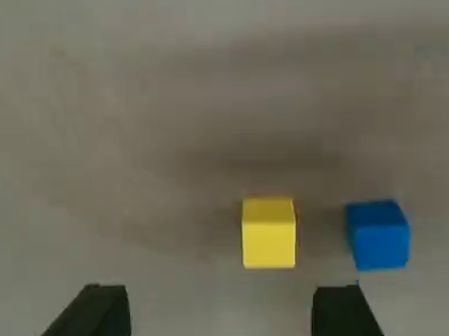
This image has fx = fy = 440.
Would a person facing the camera need to reach to their right to get the small solid dark-blue cube located at (377, 225)?
no
If the arm slides the small solid dark-blue cube located at (377, 225) to the left in the image, does that move it toward or away from the yellow cube located at (267, 217)?
toward
